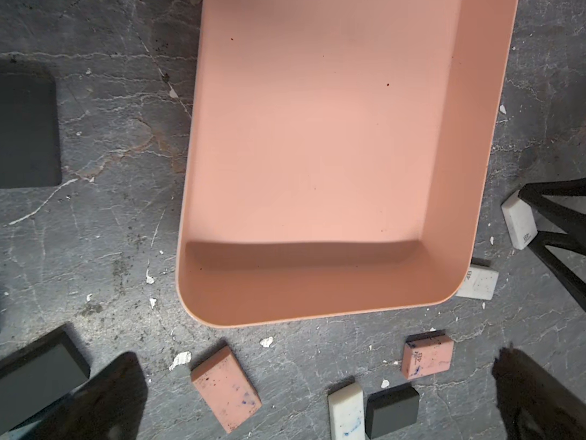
viewer distance to the point at x=320, y=284 ... 0.22 m
closer: the point at x=495, y=343 or the point at x=109, y=162 ... the point at x=109, y=162
the point at x=517, y=201 range from camera ... 0.29 m
